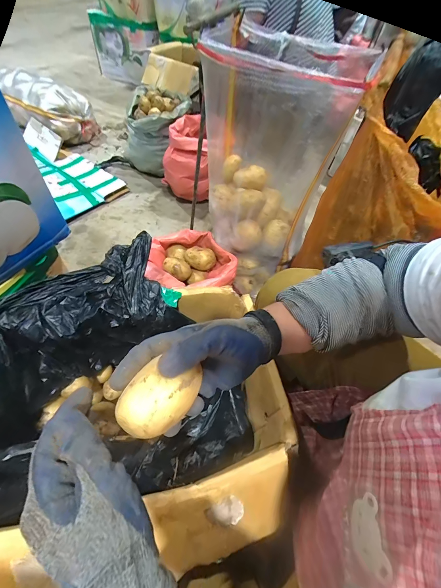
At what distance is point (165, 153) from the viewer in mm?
1074

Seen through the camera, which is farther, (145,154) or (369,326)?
(145,154)

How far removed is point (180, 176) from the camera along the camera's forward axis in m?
1.102

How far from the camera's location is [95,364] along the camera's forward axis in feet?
2.009

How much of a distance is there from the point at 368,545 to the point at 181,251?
799mm

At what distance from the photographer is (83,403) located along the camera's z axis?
227mm

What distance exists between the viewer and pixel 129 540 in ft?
0.546

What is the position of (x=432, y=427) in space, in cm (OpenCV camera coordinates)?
(15.8, 10.0, 19.7)

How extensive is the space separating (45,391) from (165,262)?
0.447 metres

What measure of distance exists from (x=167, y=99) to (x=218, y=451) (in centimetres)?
134.0

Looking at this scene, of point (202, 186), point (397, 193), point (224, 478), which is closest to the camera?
point (224, 478)

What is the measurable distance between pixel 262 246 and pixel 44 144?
1354 mm

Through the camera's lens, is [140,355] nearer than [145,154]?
Yes

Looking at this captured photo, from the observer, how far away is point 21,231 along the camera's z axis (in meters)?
0.467

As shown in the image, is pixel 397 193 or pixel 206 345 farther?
pixel 397 193

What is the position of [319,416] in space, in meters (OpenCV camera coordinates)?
(0.168, 0.209, 0.450)

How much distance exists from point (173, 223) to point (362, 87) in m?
0.873

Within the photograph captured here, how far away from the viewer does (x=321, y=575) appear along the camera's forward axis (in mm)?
288

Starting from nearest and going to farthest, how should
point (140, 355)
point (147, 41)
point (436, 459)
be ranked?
point (436, 459) < point (140, 355) < point (147, 41)

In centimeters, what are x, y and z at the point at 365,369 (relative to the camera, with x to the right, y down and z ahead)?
(23.8, 12.3, 43.3)

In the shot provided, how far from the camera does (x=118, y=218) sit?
1.167 meters

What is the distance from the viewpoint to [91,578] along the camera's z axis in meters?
0.154

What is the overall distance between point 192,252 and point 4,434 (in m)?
0.603
